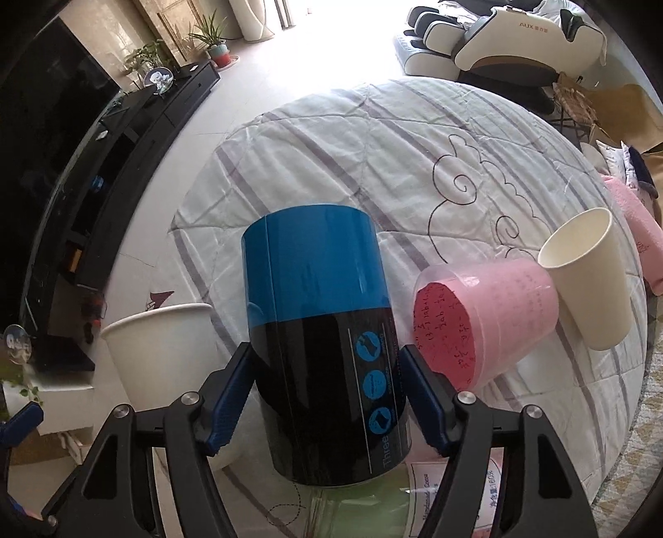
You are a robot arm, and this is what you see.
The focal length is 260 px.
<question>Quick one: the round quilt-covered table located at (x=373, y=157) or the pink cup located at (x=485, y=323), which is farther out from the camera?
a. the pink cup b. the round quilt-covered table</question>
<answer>b.</answer>
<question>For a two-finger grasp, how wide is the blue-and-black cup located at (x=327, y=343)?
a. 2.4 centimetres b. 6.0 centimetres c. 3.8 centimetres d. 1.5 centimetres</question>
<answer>b.</answer>
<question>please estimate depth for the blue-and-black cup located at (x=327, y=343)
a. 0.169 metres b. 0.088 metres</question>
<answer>b.</answer>
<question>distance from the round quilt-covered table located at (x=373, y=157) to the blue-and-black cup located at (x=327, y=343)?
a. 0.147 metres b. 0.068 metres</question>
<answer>a.</answer>
